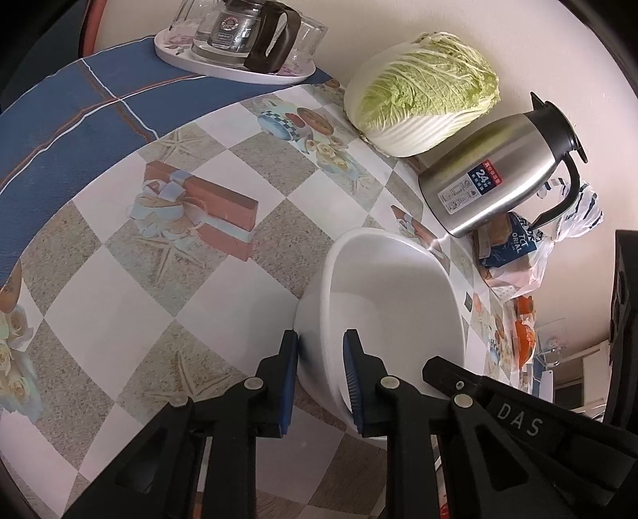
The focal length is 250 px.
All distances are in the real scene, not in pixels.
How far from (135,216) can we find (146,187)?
2.5 centimetres

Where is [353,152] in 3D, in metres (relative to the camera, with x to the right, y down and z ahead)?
(0.043, -0.148, 0.270)

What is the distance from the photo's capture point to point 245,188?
0.172m

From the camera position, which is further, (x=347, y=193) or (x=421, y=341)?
(x=347, y=193)

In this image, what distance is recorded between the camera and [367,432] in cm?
6.5

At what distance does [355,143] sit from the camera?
280mm

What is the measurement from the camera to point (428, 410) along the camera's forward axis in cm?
6.6

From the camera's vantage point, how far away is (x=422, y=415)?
0.060m

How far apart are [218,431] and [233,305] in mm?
93

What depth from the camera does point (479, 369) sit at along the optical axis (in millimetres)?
262

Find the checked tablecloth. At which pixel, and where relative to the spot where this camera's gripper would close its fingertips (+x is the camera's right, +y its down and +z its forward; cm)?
[132,304], offset (-10.3, -1.8, -2.4)

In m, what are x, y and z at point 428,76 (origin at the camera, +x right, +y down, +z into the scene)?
(0.120, -0.215, 0.180)

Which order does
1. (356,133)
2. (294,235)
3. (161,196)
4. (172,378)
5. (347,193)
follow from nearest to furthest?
1. (172,378)
2. (161,196)
3. (294,235)
4. (347,193)
5. (356,133)

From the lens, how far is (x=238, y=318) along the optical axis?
13.9cm

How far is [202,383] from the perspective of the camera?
11.4 cm

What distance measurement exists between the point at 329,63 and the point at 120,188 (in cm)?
43.2

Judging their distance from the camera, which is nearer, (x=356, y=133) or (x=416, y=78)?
(x=416, y=78)

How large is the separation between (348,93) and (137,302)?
31.7 centimetres
